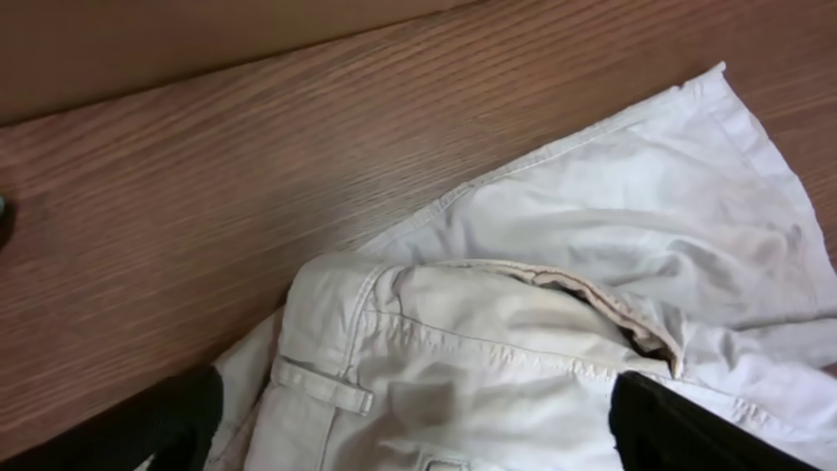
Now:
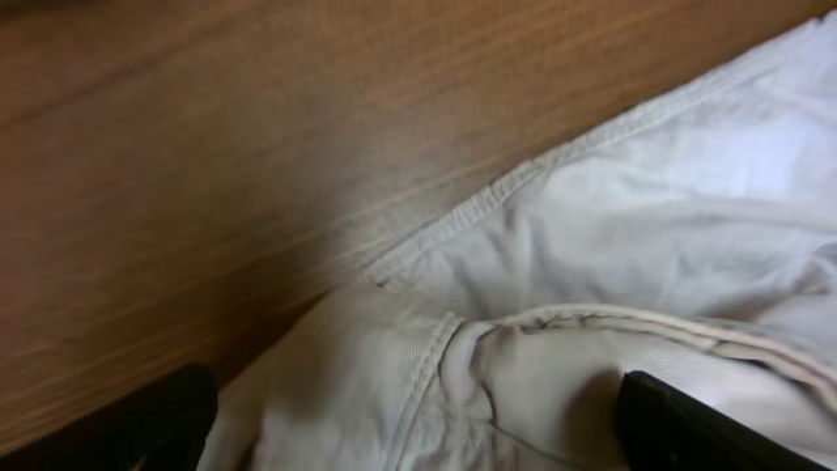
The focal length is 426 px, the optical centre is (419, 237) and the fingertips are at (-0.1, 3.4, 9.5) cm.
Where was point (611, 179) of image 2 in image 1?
[521, 195]
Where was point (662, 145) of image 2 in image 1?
[556, 172]
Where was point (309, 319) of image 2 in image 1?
[307, 265]
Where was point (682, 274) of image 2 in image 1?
[573, 260]
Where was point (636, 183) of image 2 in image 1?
[539, 198]
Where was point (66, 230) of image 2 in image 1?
[165, 221]
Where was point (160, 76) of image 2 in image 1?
[224, 125]
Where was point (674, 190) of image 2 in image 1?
[568, 203]
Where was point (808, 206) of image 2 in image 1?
[675, 216]
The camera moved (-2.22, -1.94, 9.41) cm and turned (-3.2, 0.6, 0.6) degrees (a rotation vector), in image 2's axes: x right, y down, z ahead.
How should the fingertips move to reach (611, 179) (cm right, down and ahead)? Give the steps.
Same point in image 1: (521, 195)
Lens distortion: small
With the camera's turn undone = (521, 195) rotated by (3.2, -0.6, -0.6) degrees = (516, 170)
Disparity in x = 516 - 611 = -95 px
Pixels from centre = 516 - 419 = 97 px
Depth = (focal length · move right - pixels from centre · move ahead) / disparity = (426 · (-2.22) - 97 · 9.41) / (-95) = (-945.72 - 912.77) / (-95) = -1858.49 / (-95) = 19.6 cm
Right of the camera = (x - centre x) · depth / focal length = (611 - 419) · 19.6 / 426 = 8.8 cm
Down from the camera = (y - centre y) · depth / focal length = (179 - 237) · 19.6 / 426 = -2.7 cm
Offset = (right, down, depth) - fingertips = (8.8, -2.7, 19.6) - (-0.1, 3.4, 9.5) = (8.9, -6.1, 10.1) cm
Between the fingers? no
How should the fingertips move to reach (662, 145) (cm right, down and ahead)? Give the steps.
Same point in image 1: (556, 172)
Lens distortion: small
With the camera's turn undone = (556, 172) rotated by (3.2, -0.6, -0.6) degrees = (552, 146)
Disparity in x = 552 - 662 = -110 px
Pixels from centre = 552 - 419 = 133 px
Depth = (focal length · move right - pixels from centre · move ahead) / disparity = (426 · (-2.22) - 133 · 9.41) / (-110) = (-945.72 - 1251.53) / (-110) = -2197.25 / (-110) = 20.0 cm
Right of the camera = (x - centre x) · depth / focal length = (662 - 419) · 20.0 / 426 = 11.4 cm
Down from the camera = (y - centre y) · depth / focal length = (145 - 237) · 20.0 / 426 = -4.3 cm
Offset = (right, down, depth) - fingertips = (11.4, -4.3, 20.0) - (-0.1, 3.4, 9.5) = (11.5, -7.7, 10.5) cm
Between the fingers? no
